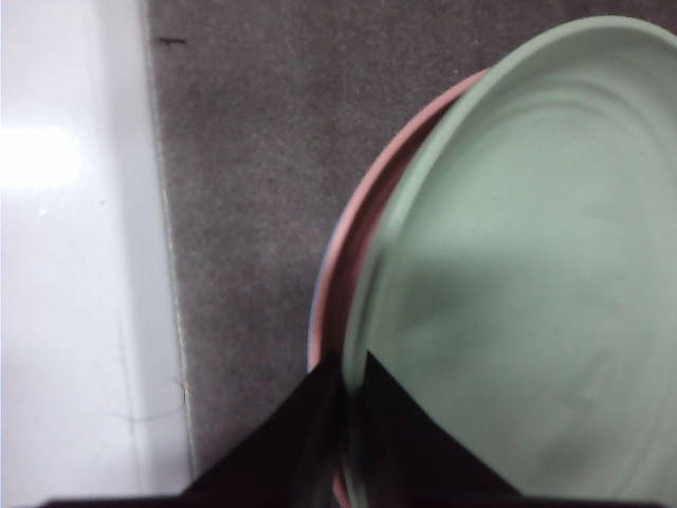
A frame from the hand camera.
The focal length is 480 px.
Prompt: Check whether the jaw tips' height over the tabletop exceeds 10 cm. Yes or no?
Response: no

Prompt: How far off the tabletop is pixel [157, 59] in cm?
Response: Its height is 0.0 cm.

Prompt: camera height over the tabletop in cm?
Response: The camera is at 17.8 cm.

